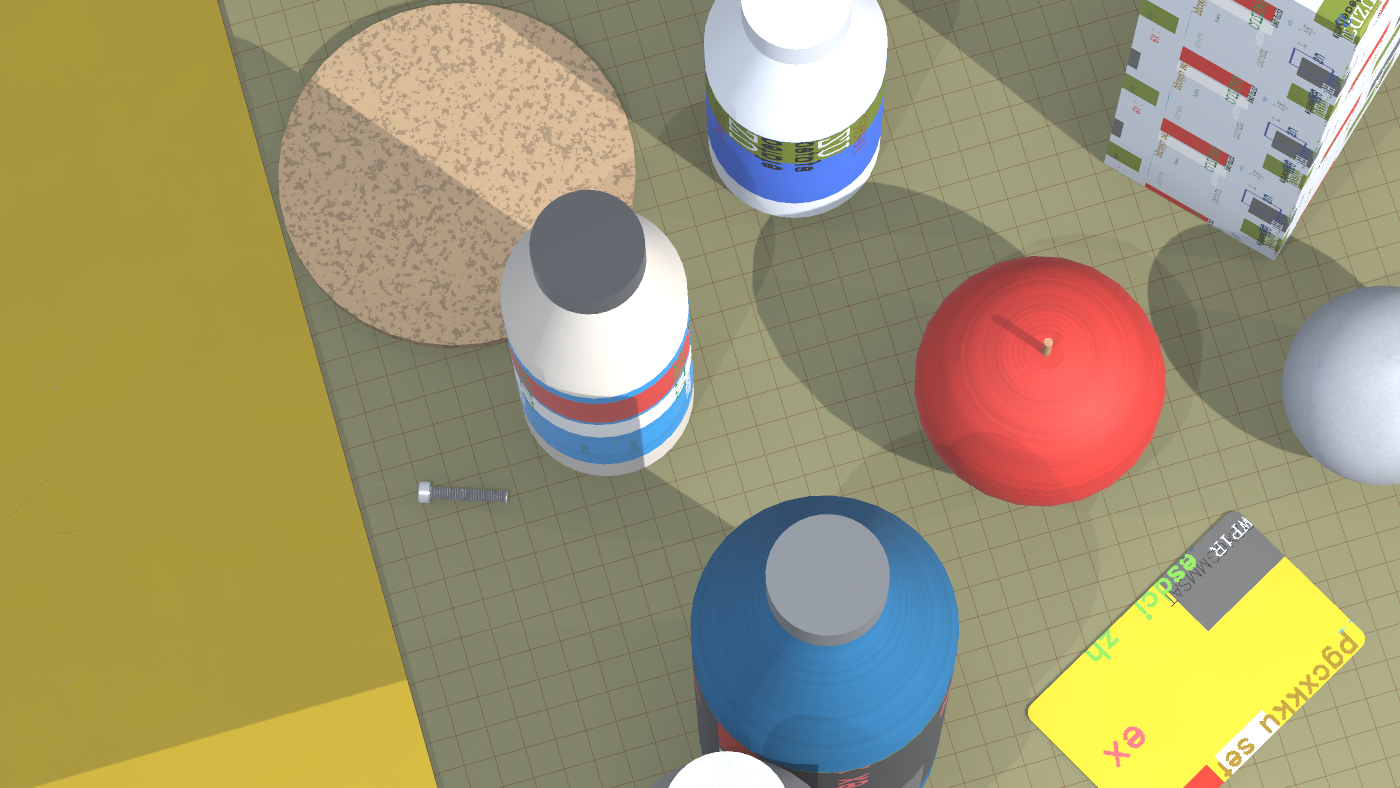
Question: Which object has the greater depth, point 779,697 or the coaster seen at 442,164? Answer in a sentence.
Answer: For point 779,697 versus the coaster seen at 442,164, the deeper object is the coaster seen at 442,164.

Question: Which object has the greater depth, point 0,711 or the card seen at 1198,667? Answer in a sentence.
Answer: For point 0,711 versus the card seen at 1198,667, the deeper object is point 0,711.

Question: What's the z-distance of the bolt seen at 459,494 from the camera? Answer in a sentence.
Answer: The bolt seen at 459,494 has a depth from the camera of 1.32 meters.

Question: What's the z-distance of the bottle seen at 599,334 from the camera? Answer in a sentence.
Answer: The camera is separated from the bottle seen at 599,334 by 1.21 meters.

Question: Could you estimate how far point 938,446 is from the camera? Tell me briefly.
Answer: The distance between the lens and point 938,446 is 1.29 meters.

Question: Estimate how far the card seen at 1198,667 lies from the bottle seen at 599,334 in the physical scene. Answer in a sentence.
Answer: In the real scene, the bottle seen at 599,334 and the card seen at 1198,667 are separated by 0.22 meters, point to point.

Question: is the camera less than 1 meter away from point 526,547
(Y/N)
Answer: N.

